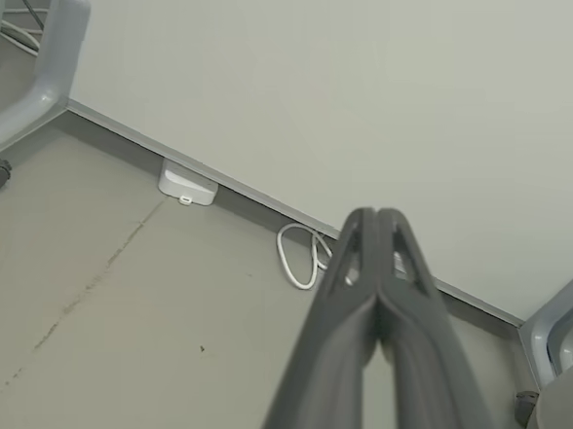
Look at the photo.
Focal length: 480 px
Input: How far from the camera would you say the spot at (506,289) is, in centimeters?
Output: 86.0 cm
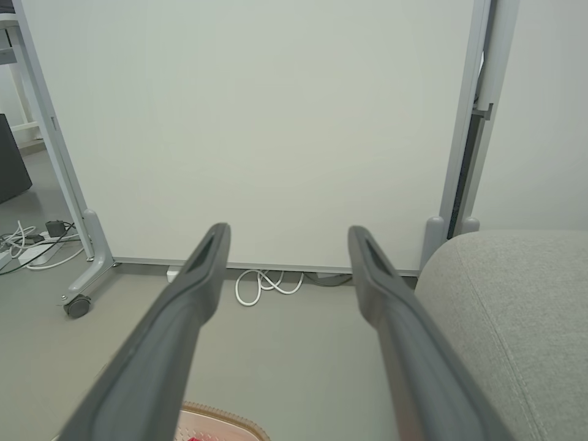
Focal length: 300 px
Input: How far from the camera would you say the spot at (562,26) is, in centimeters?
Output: 51.7 cm
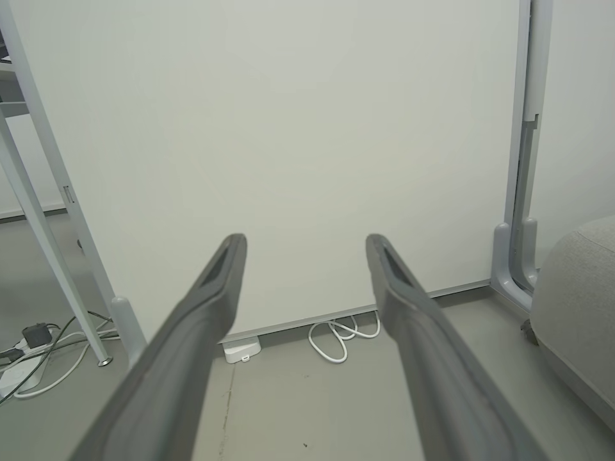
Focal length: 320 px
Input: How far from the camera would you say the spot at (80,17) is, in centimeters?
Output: 52.3 cm
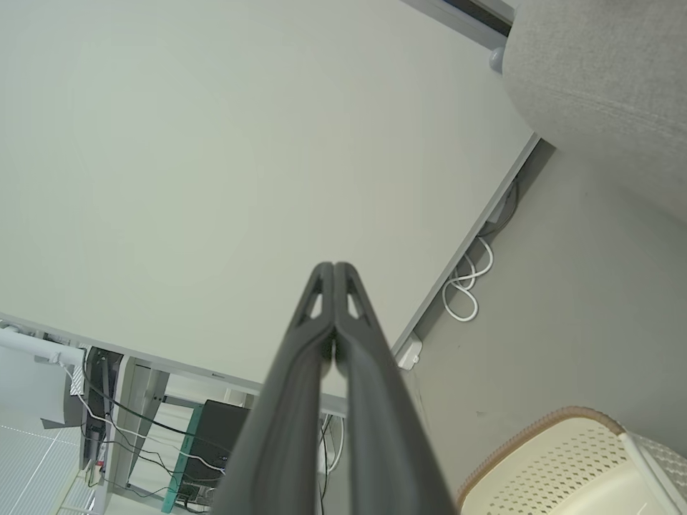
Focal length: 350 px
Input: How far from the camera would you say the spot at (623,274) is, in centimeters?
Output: 53.0 cm
